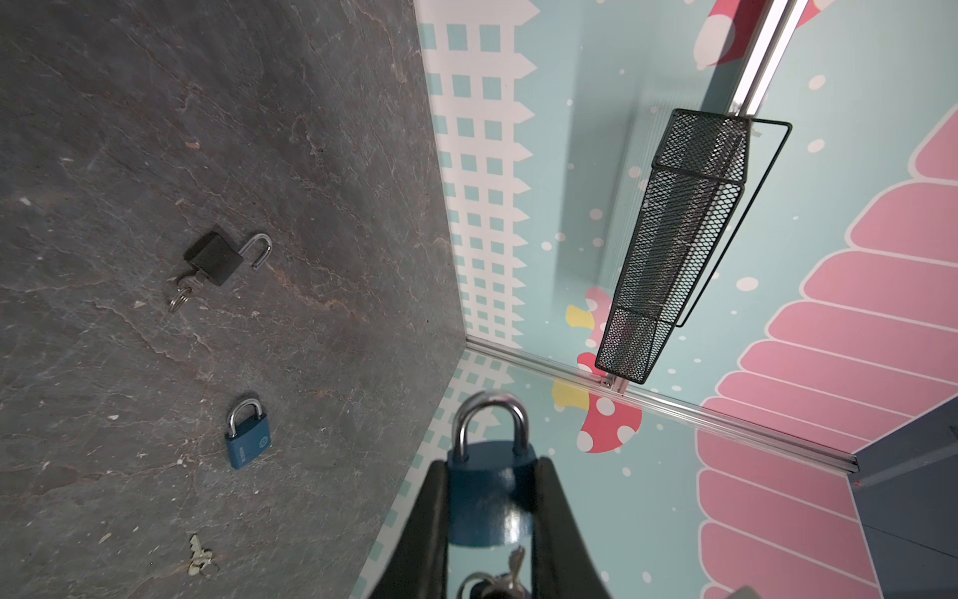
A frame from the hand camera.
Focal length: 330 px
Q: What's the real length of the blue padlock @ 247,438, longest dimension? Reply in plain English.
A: A ruler laid along the blue padlock @ 247,438 would read about 61 mm.
